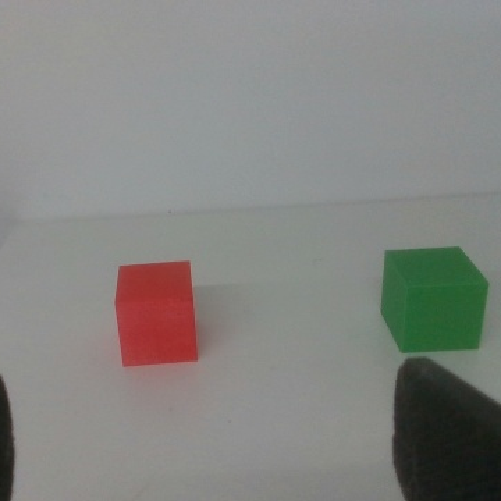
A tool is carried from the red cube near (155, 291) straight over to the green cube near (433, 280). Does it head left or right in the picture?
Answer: right
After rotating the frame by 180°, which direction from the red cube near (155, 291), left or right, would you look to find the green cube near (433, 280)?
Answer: left
